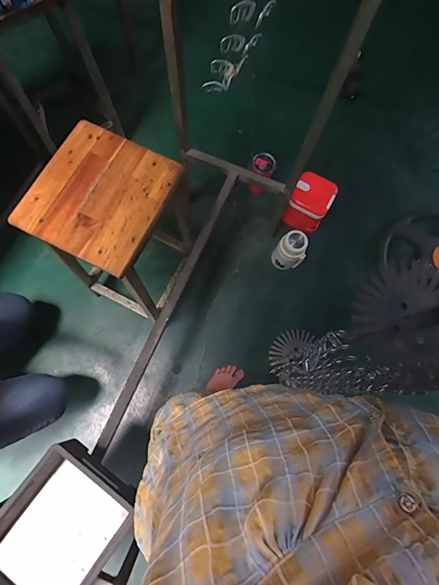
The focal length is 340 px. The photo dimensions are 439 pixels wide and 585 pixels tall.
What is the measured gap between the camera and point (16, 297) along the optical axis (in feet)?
3.61

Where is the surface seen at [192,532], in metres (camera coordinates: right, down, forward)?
(-0.017, 0.148, 0.208)

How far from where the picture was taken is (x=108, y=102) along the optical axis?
1269 millimetres

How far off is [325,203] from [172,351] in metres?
0.79

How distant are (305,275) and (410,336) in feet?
2.38

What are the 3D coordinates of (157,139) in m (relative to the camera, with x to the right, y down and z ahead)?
(-0.293, -0.724, 1.597)

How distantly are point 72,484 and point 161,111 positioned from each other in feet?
4.73

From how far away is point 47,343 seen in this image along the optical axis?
129.5 centimetres

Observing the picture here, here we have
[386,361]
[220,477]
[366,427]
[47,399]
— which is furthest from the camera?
[47,399]

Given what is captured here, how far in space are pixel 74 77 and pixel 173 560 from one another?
5.399 ft

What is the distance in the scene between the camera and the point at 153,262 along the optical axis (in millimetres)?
1355

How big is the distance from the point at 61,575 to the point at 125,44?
175.9 centimetres

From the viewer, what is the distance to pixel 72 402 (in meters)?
1.21

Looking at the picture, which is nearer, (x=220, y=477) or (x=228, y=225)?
(x=220, y=477)

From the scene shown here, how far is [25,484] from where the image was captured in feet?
2.49

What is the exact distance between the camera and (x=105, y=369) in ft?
4.11

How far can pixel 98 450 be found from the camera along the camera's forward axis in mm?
870

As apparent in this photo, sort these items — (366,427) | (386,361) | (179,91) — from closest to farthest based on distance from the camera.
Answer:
(366,427), (386,361), (179,91)

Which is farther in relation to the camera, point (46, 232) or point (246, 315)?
point (246, 315)

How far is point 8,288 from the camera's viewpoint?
50.79 inches

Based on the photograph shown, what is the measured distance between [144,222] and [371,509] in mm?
648

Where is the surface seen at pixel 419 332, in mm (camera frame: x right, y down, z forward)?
(329, 65, 556)

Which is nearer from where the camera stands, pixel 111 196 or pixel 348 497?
pixel 348 497
